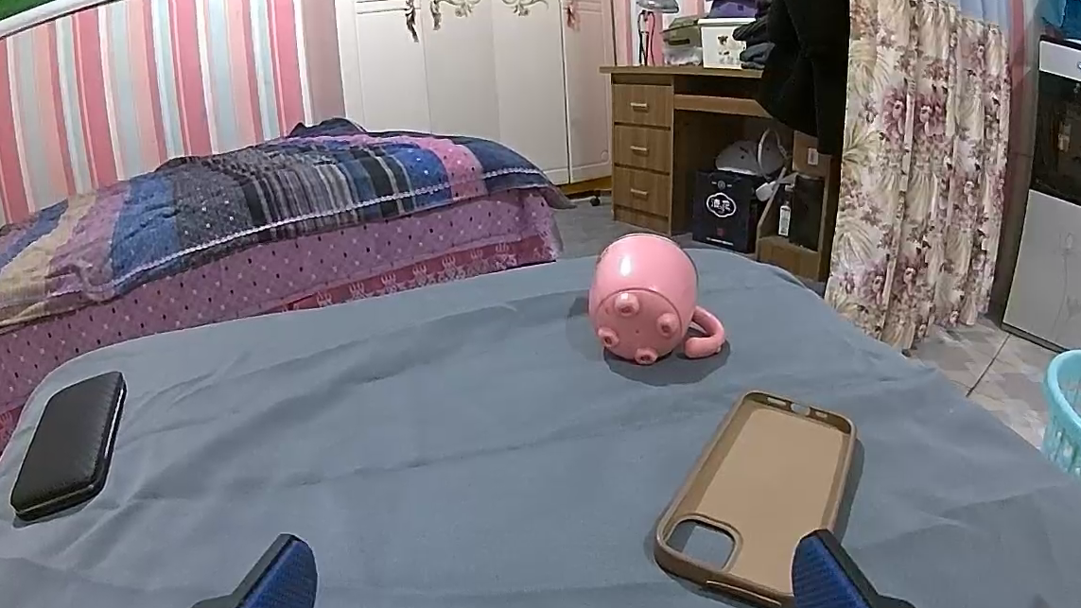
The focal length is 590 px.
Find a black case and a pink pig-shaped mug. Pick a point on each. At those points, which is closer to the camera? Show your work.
Black case: at (64, 468), depth ≈ 28.6 cm
Pink pig-shaped mug: at (642, 302), depth ≈ 37.9 cm
Depths: 28.6 < 37.9
Closer to the camera: black case
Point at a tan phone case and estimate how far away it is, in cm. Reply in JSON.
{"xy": [768, 481], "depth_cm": 28.6}
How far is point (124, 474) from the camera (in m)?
0.30
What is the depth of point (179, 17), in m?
2.06
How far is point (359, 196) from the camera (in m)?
1.15
